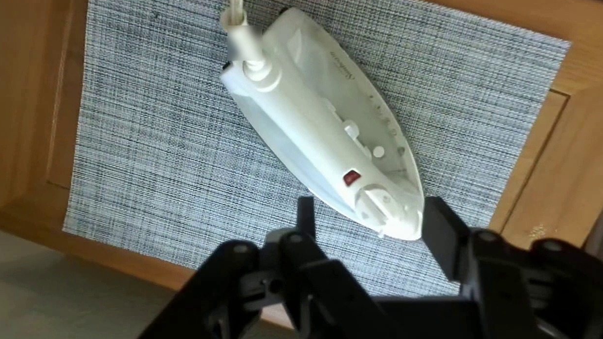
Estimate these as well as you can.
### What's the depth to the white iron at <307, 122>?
23.0 cm

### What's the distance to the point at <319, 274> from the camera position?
9.6 cm

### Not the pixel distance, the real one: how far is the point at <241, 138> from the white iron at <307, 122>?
14.7 cm

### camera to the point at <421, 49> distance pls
32.1 cm

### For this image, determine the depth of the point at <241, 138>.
36.1 cm

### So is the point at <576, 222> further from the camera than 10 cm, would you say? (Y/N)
Y

